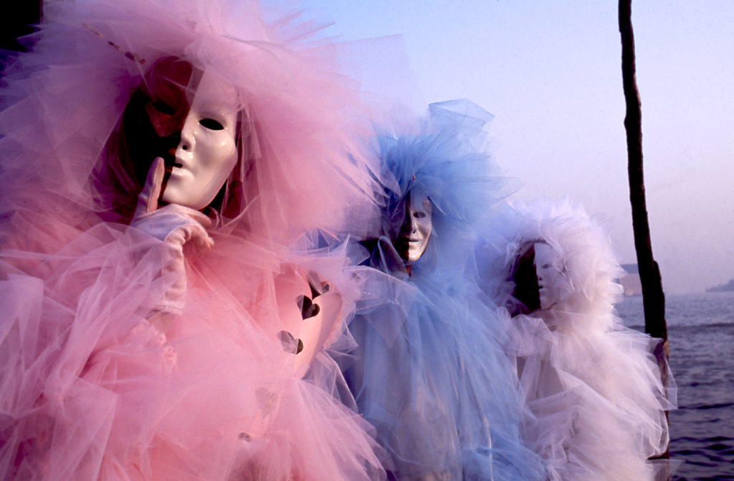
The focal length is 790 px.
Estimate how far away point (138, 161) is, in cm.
121.5
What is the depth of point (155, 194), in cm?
114.4
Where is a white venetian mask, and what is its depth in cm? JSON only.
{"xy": [204, 146], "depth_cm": 119.0}
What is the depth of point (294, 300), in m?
1.322
